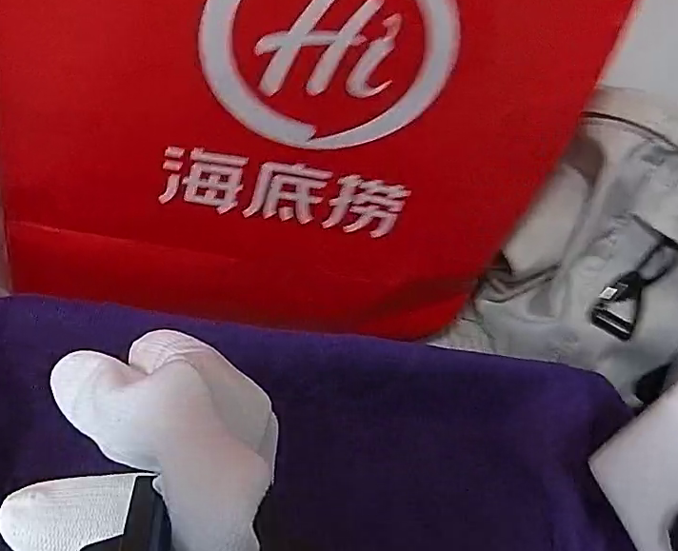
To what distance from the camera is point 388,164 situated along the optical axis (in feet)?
0.733

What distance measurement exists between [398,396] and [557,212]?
0.133m

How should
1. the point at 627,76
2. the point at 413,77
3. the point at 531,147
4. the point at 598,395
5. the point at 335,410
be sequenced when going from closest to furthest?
the point at 413,77, the point at 531,147, the point at 335,410, the point at 598,395, the point at 627,76

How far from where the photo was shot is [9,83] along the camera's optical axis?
17.3 centimetres

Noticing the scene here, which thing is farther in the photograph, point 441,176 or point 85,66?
point 441,176

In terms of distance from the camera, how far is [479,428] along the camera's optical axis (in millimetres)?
286

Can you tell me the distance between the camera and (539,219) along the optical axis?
30.5 cm

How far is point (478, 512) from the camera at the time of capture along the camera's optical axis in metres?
0.257

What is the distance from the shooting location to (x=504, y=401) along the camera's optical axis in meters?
0.290

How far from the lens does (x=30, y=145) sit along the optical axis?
19.2 cm

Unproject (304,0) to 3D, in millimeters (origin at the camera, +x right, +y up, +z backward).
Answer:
(-7, 87, -171)

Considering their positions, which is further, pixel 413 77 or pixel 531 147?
pixel 531 147

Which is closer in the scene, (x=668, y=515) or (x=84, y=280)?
(x=668, y=515)

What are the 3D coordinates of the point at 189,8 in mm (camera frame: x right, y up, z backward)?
(-42, 85, -166)

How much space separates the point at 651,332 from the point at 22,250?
1.100 ft

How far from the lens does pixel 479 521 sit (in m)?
0.254

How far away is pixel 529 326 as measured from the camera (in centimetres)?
32.7

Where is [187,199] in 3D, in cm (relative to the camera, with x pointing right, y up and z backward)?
(-5.8, 3.0, -21.9)

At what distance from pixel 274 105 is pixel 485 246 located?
12.2cm

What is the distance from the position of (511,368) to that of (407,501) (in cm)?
9.0

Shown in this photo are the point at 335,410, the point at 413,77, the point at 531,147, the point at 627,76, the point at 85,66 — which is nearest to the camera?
the point at 85,66

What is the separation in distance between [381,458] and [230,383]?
0.141 meters

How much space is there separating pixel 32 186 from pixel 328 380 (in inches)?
5.87
